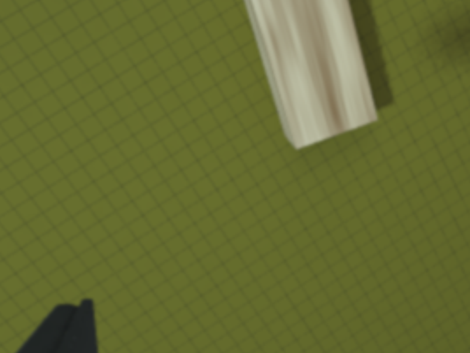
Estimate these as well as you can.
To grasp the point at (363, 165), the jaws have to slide right.
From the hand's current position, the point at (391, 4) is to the right.
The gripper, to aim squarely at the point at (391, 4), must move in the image up.
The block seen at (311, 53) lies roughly 7.8 inches from the fingertips.
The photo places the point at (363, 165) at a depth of 13.5 inches.
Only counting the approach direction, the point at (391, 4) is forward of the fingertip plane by 9.2 inches.
